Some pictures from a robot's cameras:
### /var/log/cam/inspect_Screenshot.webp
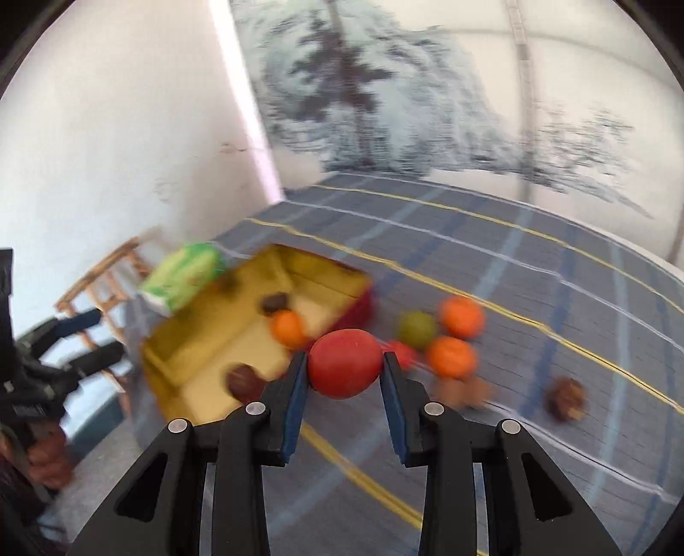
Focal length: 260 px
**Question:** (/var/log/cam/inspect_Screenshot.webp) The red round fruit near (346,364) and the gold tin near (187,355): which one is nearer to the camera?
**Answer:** The red round fruit.

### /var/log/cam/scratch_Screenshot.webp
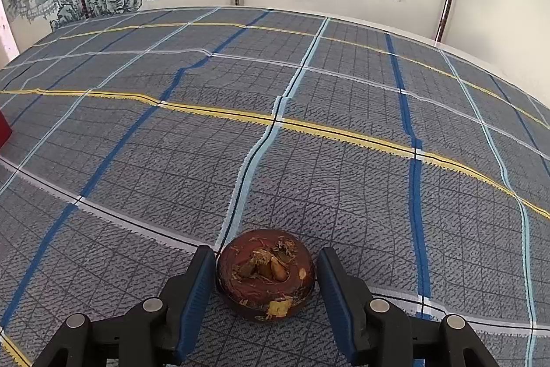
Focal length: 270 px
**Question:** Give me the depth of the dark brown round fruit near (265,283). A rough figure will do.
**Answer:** ~10 cm.

